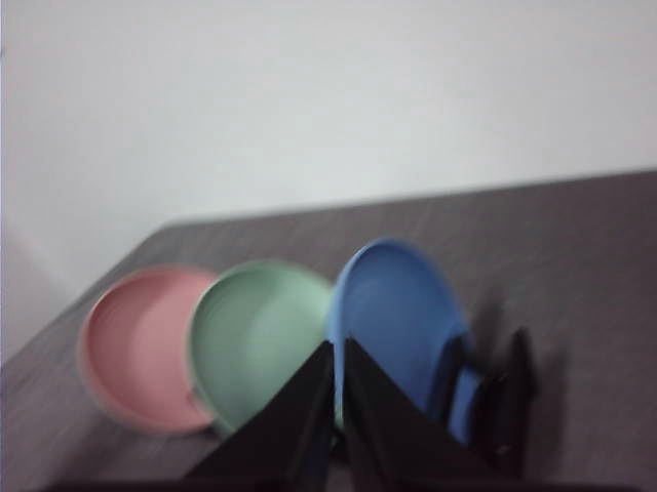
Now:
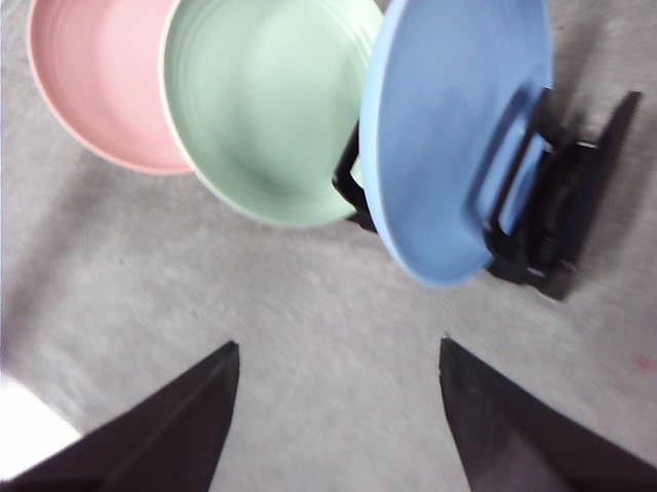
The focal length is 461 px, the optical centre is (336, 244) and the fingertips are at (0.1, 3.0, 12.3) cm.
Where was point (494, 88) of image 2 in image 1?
[426, 344]
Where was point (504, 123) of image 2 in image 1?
[441, 368]
